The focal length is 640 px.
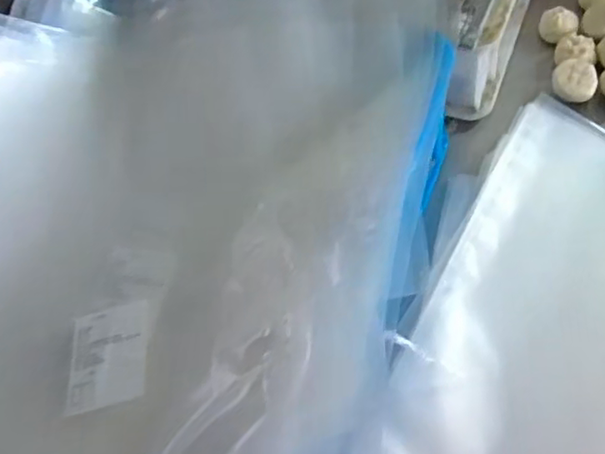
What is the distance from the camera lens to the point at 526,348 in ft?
1.815

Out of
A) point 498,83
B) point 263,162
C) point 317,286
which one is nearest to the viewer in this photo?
point 317,286

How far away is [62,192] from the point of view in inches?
24.35

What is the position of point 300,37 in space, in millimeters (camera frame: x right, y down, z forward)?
(-1, -187, 624)

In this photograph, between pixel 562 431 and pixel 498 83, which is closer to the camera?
pixel 562 431

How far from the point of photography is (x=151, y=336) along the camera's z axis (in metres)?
0.534

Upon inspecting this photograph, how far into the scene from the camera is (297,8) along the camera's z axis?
24.85 inches

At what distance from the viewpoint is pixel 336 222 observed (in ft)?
1.683

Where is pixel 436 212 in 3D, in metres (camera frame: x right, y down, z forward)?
(0.136, -0.016, 0.636)

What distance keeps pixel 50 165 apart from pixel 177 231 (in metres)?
0.142

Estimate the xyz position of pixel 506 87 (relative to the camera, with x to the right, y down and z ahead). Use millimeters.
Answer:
(235, -161, 702)

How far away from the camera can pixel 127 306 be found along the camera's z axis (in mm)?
554

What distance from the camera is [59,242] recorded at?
0.599 metres

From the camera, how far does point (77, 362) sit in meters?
0.539

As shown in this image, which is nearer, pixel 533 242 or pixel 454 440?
pixel 454 440

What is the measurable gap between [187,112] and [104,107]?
0.274 feet

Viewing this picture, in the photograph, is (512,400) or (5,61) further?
(5,61)

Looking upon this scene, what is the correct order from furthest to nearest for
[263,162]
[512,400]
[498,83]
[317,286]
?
[498,83]
[263,162]
[512,400]
[317,286]

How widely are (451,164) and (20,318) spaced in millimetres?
421

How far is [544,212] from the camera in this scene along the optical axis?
0.604 metres

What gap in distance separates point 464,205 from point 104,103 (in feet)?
1.194

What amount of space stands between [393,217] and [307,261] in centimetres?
7.4

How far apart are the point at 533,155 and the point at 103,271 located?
41.6 centimetres
